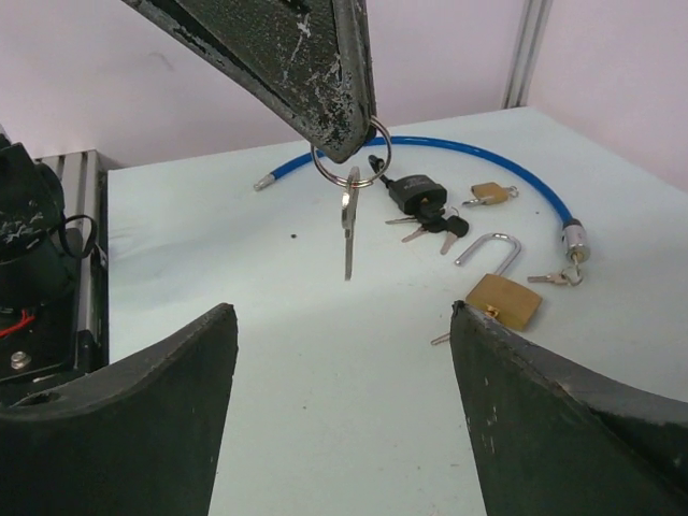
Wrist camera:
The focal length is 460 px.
<question>Which direction should the gripper move sideways to line up with the thin key at (433, 226)?</question>
<answer>right</answer>
<question>How should the thin key at (433, 226) be displaced, using the camera's left/right, up/down and forward/back directions, so that it sits where the padlock at (503, 298) is?</question>
<answer>right: 4.4 cm / down: 7.3 cm / back: 10.1 cm</answer>
